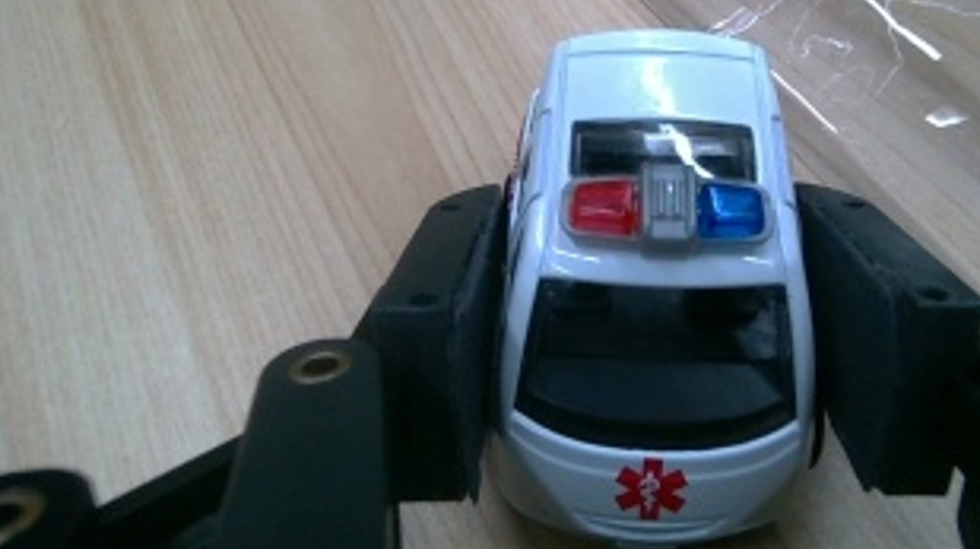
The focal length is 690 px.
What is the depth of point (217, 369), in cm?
10.8
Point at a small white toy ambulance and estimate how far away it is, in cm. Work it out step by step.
Position in the image: (651, 439)
Edge pixels: (509, 288), (803, 288)
Size in the image = 803 − 509 = 294 px
Real size ≈ 3.3 cm
Distance = focal length × real size / size in the image = 690 × 3.3 / 294 = 7.7 cm
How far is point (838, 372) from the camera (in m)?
0.08
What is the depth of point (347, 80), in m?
0.14
